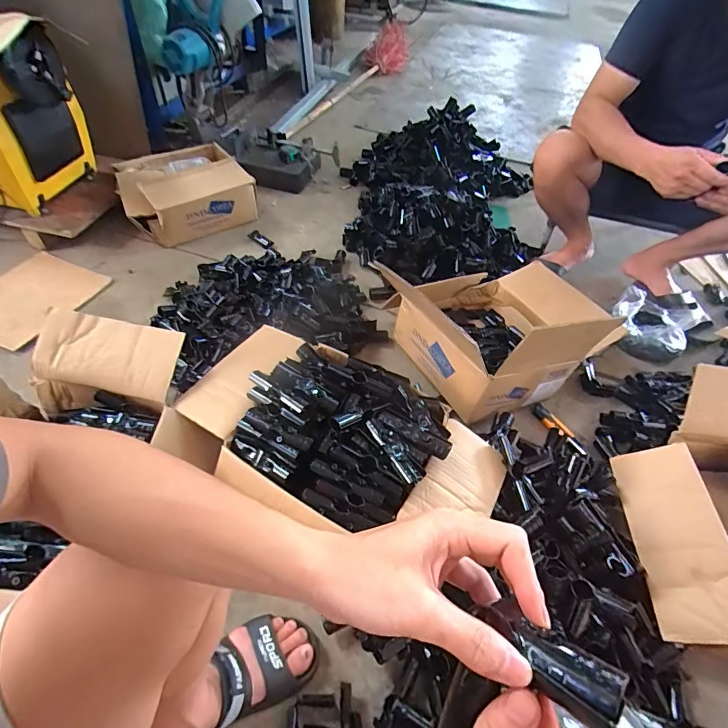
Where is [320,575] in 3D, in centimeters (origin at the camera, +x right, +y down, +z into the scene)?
(-2.5, 12.2, 24.3)

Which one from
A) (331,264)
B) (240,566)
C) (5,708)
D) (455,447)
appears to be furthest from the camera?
(331,264)

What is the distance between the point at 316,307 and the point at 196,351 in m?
0.30

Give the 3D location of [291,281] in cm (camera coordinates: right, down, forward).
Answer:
(-19.1, -21.8, 110.5)

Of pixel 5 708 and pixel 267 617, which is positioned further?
pixel 267 617

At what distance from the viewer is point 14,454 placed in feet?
0.94

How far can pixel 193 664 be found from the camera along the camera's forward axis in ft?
1.42

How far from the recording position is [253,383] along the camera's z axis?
2.539ft

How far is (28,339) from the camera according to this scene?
1.03m

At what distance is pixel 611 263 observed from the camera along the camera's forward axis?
1484mm

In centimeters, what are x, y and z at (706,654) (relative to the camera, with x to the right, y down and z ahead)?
(56.9, 48.4, 69.9)

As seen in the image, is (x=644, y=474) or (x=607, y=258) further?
(x=607, y=258)

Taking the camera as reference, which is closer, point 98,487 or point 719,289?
point 98,487

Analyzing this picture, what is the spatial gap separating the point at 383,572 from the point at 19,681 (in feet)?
1.02

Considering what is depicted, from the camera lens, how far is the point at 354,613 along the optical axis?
0.23 meters

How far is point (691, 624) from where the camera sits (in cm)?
65.4

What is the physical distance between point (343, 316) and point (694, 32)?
0.96 meters

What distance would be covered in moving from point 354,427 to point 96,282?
92.1 centimetres

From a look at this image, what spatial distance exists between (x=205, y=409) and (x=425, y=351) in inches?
19.02

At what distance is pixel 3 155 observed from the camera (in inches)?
42.67

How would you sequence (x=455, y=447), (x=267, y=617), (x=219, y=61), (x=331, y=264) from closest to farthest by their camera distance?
(x=267, y=617) → (x=455, y=447) → (x=331, y=264) → (x=219, y=61)

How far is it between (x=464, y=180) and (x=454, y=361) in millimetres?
900

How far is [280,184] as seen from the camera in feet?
5.32
